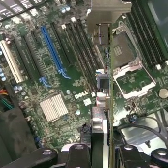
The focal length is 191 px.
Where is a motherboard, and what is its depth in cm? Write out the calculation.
Location: (57, 102)
Opposite edges: (10, 88), (155, 25)
Apparent size = sqrt((155 - 10)**2 + (88 - 25)**2) = 158 px
True size ~ 31.0 cm
Distance from the camera = focal length * true size / apparent size = 191 * 31.0 / 158 = 37.5 cm
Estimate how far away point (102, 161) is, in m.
0.13
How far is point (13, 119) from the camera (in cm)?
30.9
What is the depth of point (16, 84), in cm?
37.2
